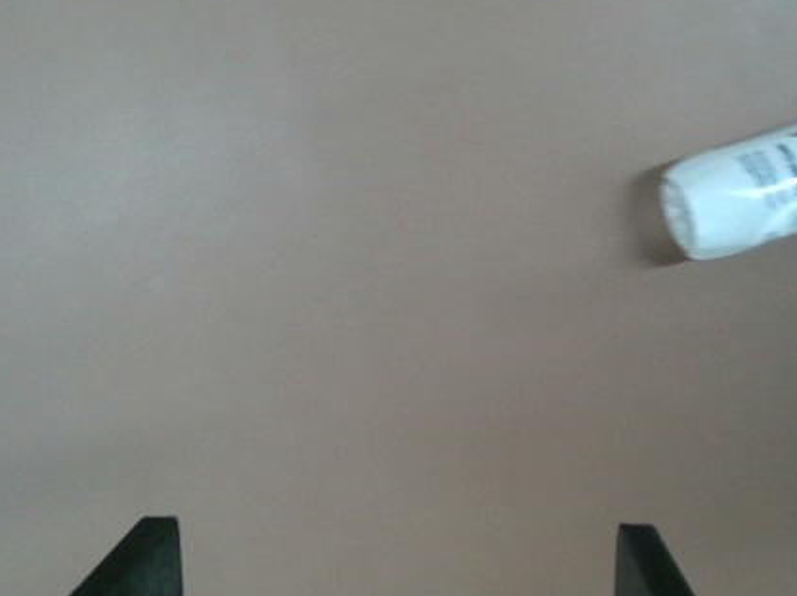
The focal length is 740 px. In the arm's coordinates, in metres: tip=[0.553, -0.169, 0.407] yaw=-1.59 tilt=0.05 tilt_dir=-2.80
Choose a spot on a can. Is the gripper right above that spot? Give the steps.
Can: pixel (742, 195)
Going straight down, the gripper lands at: (422, 293)
Offset right in the picture ≈ 0.217 m
Offset up in the picture ≈ 0.072 m
Picture right, in the arm's axes = (cos(yaw), sin(yaw)) = (cos(-1.59), sin(-1.59)) = (-0.019, -1.000)
Picture up, in the arm's axes = (-sin(yaw), cos(yaw)) = (1.000, -0.019)
Move = offset right × picture right + offset up × picture up = 0.217 × (-0.019, -1.000) + 0.072 × (1.000, -0.019) = (0.068, -0.218) m
New position = tip + move = (0.553, -0.169) + (0.068, -0.218) = (0.621, -0.387) m
Distance to move = √(0.068² + (-0.218)²) = 0.228 m
Lined up (within 0.02 m)? 0.228 ≥ 0.02, so no
